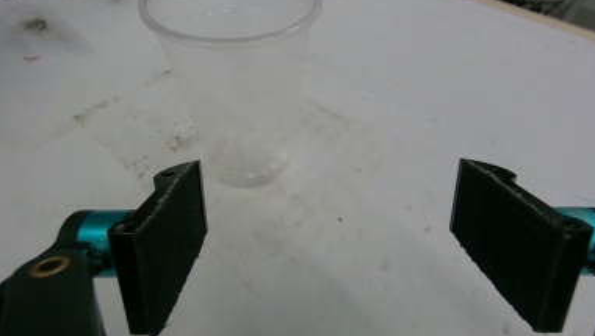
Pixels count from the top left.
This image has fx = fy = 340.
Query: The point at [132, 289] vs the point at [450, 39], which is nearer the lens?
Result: the point at [132, 289]
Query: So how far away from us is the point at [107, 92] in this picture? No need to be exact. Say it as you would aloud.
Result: twenty-four centimetres
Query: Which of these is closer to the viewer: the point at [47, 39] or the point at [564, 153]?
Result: the point at [564, 153]
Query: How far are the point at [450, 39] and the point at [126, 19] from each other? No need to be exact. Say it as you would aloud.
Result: twenty-nine centimetres
